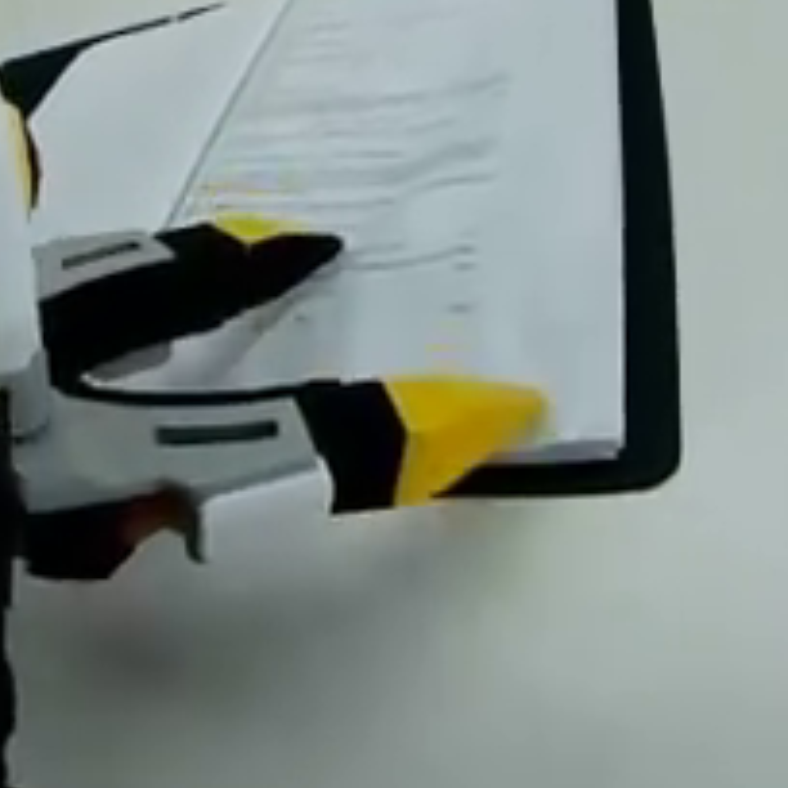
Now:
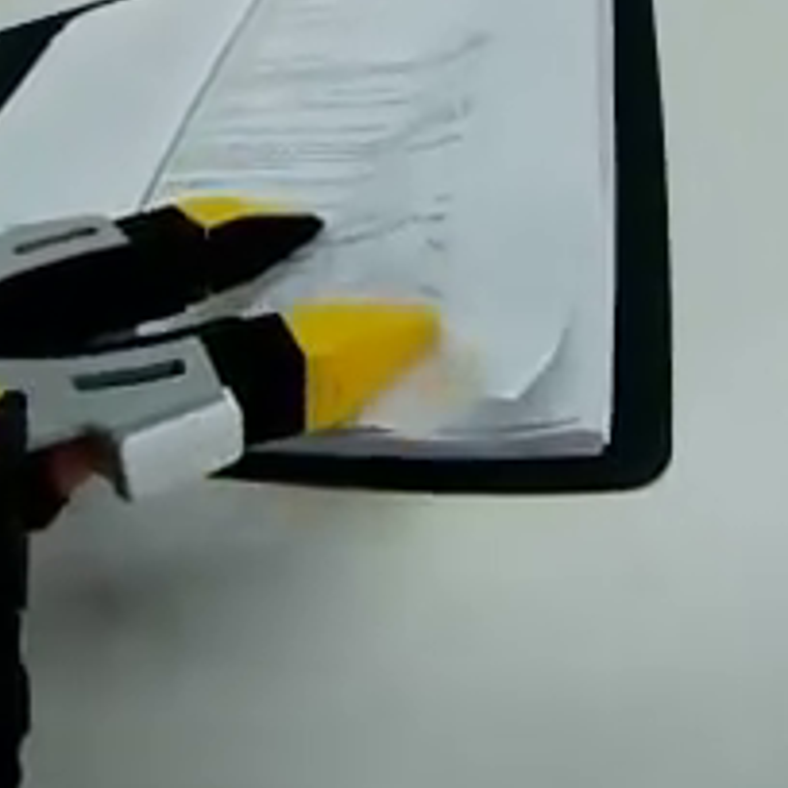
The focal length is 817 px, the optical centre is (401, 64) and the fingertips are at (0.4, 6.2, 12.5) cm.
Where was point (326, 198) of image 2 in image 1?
[346, 221]
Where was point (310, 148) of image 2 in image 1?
[329, 175]
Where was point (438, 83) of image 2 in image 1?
[454, 115]
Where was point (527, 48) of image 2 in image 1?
[539, 83]
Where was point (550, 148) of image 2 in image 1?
[563, 180]
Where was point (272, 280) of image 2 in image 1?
[298, 297]
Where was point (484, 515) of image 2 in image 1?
[499, 517]
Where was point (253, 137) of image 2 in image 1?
[273, 164]
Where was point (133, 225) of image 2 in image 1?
[176, 240]
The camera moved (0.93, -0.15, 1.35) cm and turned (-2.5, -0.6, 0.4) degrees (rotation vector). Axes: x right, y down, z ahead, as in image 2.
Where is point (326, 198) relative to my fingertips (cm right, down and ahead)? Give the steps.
Match in image 1: (346, 221)
Lens distortion: small
With the camera's turn undone = (346, 221) rotated by (2.5, 0.6, -0.4) degrees = (356, 185)
Disparity in x = 356 - 326 = 30 px
Pixels from centre = 356 - 401 = -45 px
Depth = (focal length * move right - pixels from centre * move ahead) / disparity = (817 * 0.93 - (-45) * 1.35) / 30 = (759.81 - (-60.75)) / 30 = 820.56 / 30 = 27.4 cm
Right of the camera = (x - centre x) * depth / focal length = (326 - 401) * 27.4 / 817 = -2.5 cm
Down from the camera = (y - centre y) * depth / focal length = (198 - 64) * 27.4 / 817 = 4.5 cm
Offset = (right, down, depth) - fingertips = (-2.5, 4.5, 27.4) - (0.4, 6.2, 12.5) = (-2.9, -1.7, 14.9) cm
Would closing now pinch that exact spot? no
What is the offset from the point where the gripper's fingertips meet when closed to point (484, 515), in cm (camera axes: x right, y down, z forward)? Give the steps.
Match in image 1: (499, 517)
Lens distortion: too large to triangulate
Depth ≈ 17.8 cm
Right of the camera ≈ 2.0 cm
Down from the camera ≈ 11.1 cm
Offset = (right, down, depth) - fingertips = (2.0, 11.1, 17.8) - (0.4, 6.2, 12.5) = (1.6, 4.9, 5.3) cm
Would closing now pinch that exact spot? no
